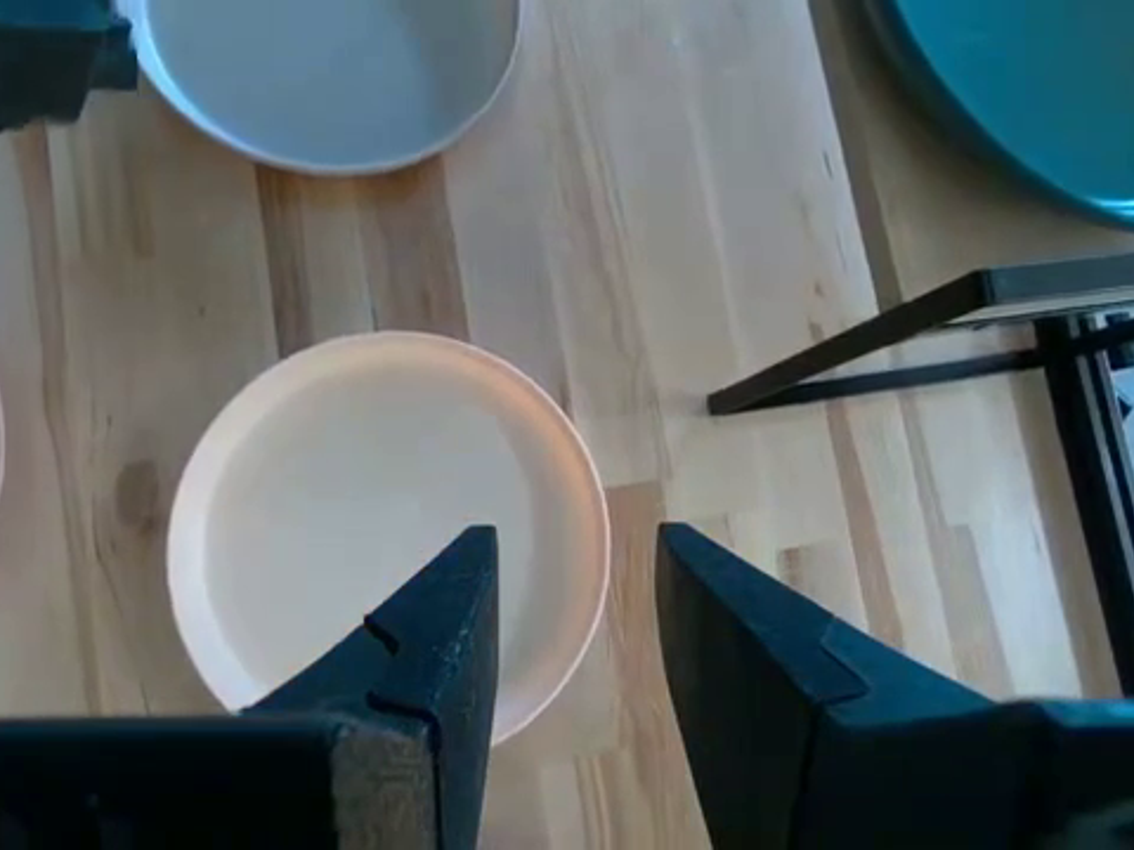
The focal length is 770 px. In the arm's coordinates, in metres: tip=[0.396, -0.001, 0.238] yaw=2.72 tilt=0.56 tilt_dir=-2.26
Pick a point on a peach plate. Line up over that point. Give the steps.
Peach plate: at (379, 520)
Where the gripper would land: (446, 564)
Gap right in the picture ≈ -0.031 m
Gap up in the picture ≈ 0.019 m
Picture right, in the arm's axes = (cos(yaw), sin(yaw)) = (cos(2.72), sin(2.72)) = (-0.912, 0.409)
Picture up, in the arm's axes = (-sin(yaw), cos(yaw)) = (-0.409, -0.912)
Move = gap right * picture right + gap up * picture up = -0.031 * (-0.912, 0.409) + 0.019 * (-0.409, -0.912) = (0.021, -0.030) m
Goal = tip + move = (0.396, -0.001) + (0.021, -0.030) = (0.417, -0.031) m
Length of the move = sqrt(0.021^2 + (-0.030)^2) = 0.037 m
Lined up before the move (within 0.02 m)? 0.037 >= 0.02, so no
